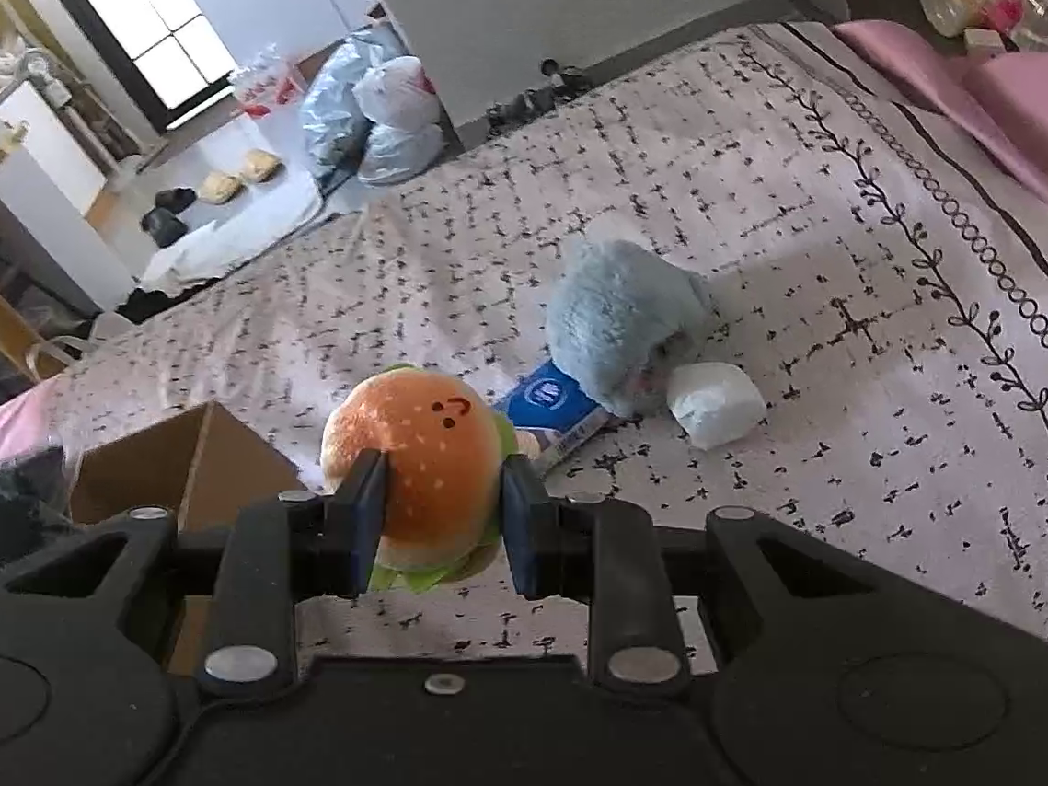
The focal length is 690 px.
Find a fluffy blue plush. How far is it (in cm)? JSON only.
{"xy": [627, 315], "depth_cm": 32.8}
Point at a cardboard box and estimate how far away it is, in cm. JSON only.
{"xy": [197, 465], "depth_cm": 34.2}
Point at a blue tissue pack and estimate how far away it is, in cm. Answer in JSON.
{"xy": [545, 407], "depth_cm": 37.3}
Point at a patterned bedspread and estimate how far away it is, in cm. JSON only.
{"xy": [954, 369], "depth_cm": 27.2}
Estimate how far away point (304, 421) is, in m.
0.507
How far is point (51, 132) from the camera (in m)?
2.702
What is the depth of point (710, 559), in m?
0.083
